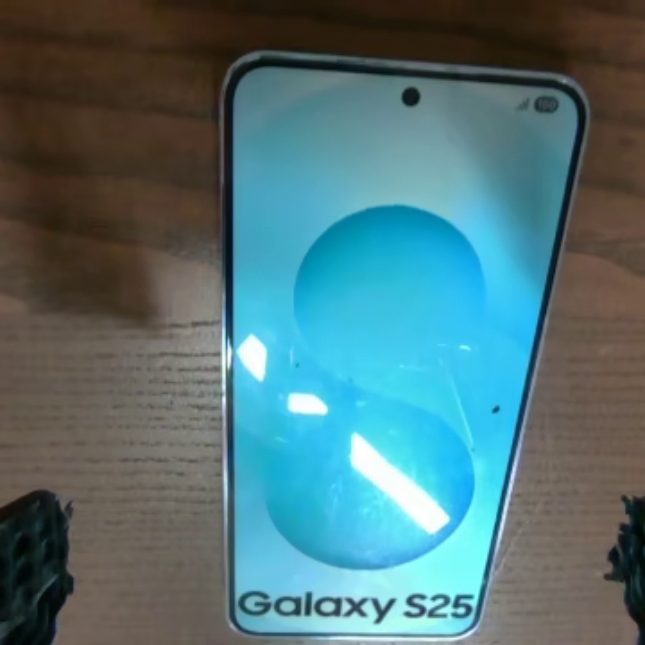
**Robot, how far are your fingertips from the phone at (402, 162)? [inches]**
approx. 2.7 in

